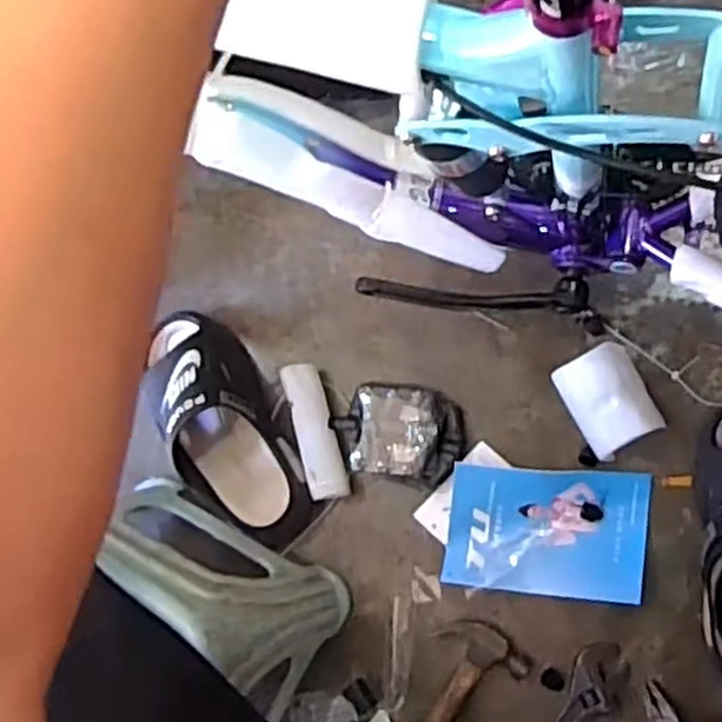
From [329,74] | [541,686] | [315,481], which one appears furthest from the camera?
[315,481]

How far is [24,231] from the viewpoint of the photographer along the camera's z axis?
195mm

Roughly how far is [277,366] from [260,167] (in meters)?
0.34

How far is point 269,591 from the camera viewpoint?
2.592 feet

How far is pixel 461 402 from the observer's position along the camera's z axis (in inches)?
35.69

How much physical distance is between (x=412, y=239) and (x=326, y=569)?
403 mm

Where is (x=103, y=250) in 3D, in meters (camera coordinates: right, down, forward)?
(-0.058, -0.025, 0.209)

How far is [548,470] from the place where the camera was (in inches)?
33.12

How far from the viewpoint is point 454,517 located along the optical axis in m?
0.86

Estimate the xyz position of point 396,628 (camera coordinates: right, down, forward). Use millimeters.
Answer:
(41, 284, 854)

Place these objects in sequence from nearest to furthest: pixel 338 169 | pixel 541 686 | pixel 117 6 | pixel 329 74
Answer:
pixel 117 6, pixel 329 74, pixel 338 169, pixel 541 686

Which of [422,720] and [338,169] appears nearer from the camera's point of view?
[338,169]

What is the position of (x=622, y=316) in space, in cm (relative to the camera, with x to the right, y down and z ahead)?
(28.8, -4.8, 86.1)

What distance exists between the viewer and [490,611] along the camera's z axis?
842mm

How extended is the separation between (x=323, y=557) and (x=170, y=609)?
231 millimetres

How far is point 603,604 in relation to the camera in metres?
0.82

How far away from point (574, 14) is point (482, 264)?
0.33 metres

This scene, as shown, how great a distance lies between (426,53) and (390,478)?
0.52 meters

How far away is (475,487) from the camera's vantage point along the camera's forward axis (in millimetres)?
847

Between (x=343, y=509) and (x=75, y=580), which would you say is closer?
(x=75, y=580)

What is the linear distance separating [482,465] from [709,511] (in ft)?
0.79

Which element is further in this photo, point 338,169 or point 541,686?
point 541,686

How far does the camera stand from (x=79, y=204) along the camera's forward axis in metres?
0.20
